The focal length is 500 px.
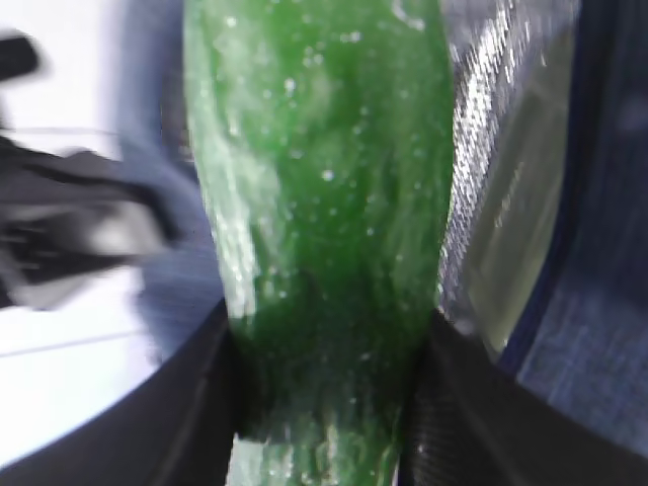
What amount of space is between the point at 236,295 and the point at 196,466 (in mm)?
27

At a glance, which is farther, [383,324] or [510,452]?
[383,324]

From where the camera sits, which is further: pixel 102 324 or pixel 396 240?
pixel 102 324

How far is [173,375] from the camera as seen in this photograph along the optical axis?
83 mm

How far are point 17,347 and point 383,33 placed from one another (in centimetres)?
99.5

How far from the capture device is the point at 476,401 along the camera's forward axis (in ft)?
0.246

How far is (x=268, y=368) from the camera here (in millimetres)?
87

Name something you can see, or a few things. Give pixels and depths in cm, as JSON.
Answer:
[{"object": "cucumber", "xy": [324, 233], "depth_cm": 7.6}]

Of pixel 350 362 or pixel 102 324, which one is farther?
pixel 102 324

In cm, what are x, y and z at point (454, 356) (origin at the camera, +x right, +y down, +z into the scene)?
(2.3, 2.3, 8.8)

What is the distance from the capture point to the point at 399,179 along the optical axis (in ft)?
0.248

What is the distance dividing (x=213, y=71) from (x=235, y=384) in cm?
6.1

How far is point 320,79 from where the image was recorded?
68 millimetres

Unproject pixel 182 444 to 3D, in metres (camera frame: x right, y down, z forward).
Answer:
(-0.019, 0.028, 0.065)

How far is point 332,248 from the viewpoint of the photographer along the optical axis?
0.254 ft

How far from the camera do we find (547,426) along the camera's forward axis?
68 millimetres

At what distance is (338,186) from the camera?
0.241 feet

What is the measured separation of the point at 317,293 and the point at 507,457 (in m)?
0.035
